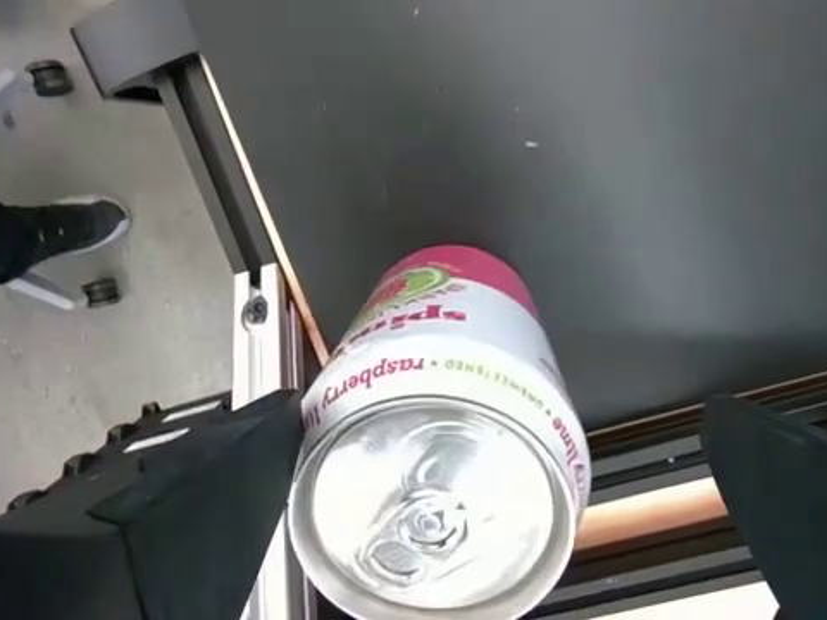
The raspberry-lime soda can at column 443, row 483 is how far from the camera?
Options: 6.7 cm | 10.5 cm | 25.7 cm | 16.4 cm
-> 10.5 cm
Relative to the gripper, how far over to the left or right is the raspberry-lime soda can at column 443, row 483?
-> left by 1.2 cm
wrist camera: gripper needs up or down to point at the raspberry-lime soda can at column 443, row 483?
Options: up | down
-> down
